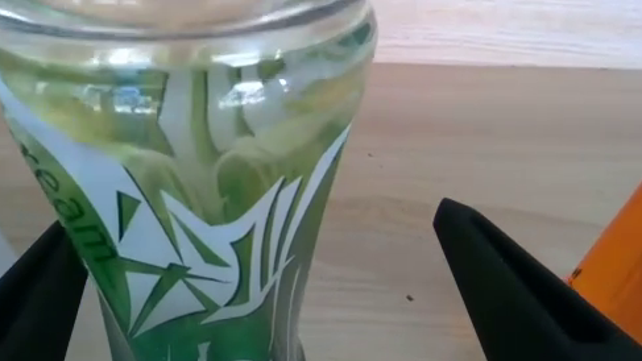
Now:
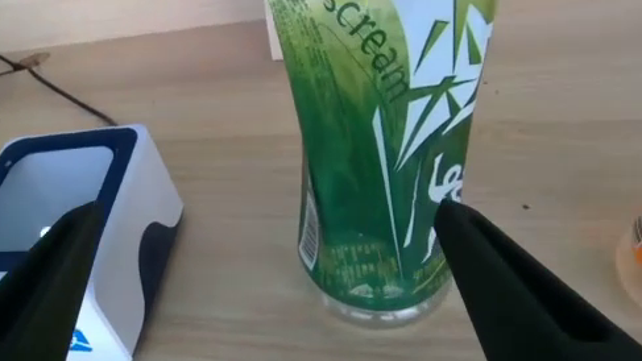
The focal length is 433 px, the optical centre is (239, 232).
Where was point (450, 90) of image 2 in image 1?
moved
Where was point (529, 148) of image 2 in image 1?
[411, 230]
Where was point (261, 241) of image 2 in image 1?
hidden
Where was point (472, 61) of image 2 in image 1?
moved
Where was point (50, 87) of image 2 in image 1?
out of view
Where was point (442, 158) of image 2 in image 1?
moved
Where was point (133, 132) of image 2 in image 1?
out of view
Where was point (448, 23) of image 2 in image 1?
moved
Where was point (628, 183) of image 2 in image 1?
hidden
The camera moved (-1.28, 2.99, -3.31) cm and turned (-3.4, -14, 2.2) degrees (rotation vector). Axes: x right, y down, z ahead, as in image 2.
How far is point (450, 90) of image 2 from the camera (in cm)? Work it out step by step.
Same point in image 1: it moved, so can't triangulate
Depth ≈ 10.3 cm
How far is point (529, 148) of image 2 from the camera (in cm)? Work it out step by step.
Same point in image 1: (411, 230)
Lens distortion: small
Corrected for the turn = (411, 230) rotated by (3.4, 14, -2.2) degrees = (550, 192)
Disparity in y = 192 - 148 = 44 px
Pixels from centre = 192 - 232 = -40 px
Depth = (focal length × move down - pixels from centre × move ahead) / disparity = (433 × 2.99 - (-40) × (-3.31)) / 44 = (1294.67 - 132.4) / 44 = 1162.27 / 44 = 26.4 cm
